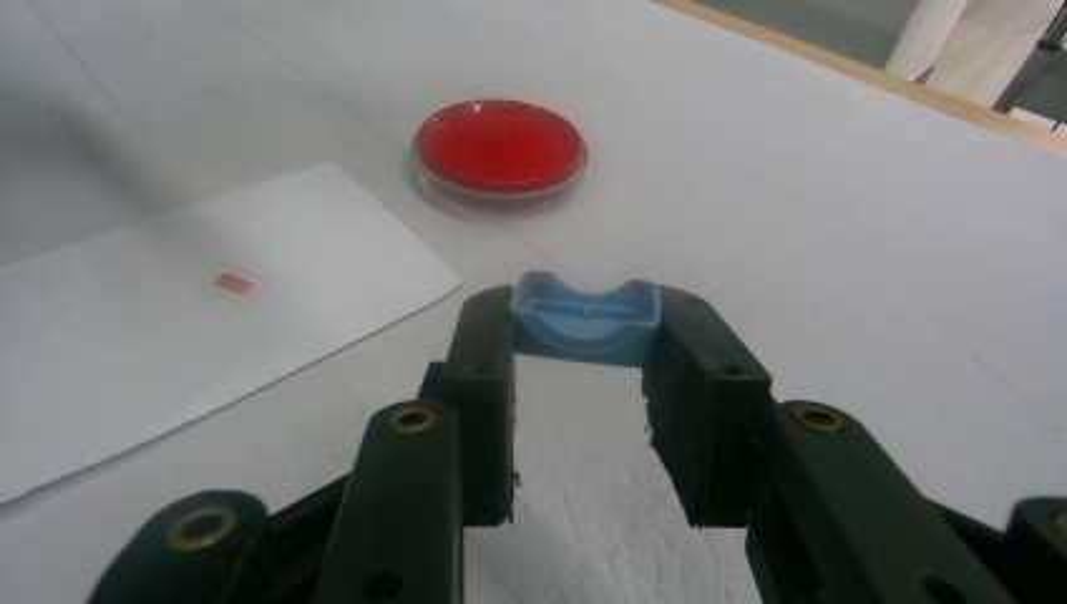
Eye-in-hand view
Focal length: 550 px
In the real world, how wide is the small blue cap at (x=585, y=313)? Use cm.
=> approx. 1.1 cm
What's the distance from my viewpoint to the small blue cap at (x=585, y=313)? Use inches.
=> approx. 3.4 in
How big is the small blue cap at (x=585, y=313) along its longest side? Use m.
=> approx. 0.023 m
